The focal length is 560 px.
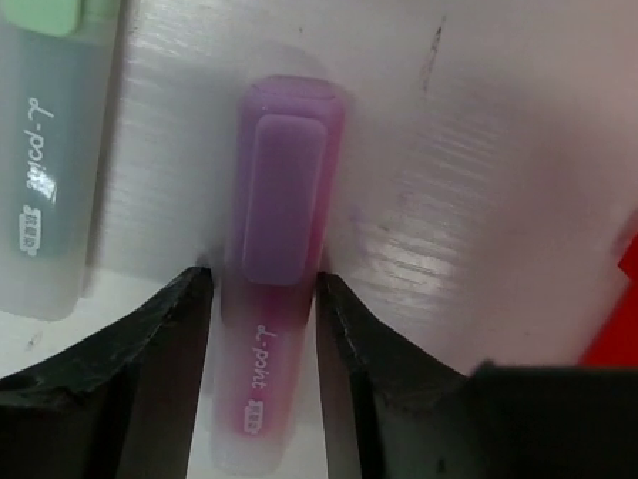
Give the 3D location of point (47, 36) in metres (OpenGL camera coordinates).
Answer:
(-0.055, 0.041, -0.108)

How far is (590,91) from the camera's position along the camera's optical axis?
0.131 metres

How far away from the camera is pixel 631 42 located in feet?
0.413

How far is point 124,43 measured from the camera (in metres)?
0.120

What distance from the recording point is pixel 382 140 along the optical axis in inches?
5.26

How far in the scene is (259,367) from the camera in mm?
148

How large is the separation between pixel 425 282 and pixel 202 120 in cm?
7.2

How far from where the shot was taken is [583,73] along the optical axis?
129 mm

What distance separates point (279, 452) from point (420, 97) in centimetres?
11.1

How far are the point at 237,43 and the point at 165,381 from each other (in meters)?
0.073

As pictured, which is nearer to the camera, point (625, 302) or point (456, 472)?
point (456, 472)

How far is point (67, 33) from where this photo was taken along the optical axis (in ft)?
0.354

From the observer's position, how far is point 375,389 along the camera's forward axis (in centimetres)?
7.2

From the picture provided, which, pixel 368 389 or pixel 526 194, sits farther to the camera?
pixel 526 194

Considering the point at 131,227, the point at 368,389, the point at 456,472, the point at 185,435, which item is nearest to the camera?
the point at 456,472

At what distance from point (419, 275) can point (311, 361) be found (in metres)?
0.040

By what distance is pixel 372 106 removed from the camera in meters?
0.130

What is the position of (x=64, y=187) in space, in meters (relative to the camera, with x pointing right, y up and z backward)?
(-0.059, 0.012, -0.126)

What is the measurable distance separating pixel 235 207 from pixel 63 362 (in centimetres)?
5.6

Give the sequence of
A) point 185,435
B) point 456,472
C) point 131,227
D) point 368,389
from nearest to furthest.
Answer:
1. point 456,472
2. point 368,389
3. point 185,435
4. point 131,227

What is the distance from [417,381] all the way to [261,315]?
0.219 feet

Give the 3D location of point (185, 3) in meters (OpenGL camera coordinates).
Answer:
(-0.029, 0.051, -0.117)

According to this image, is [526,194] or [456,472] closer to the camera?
[456,472]
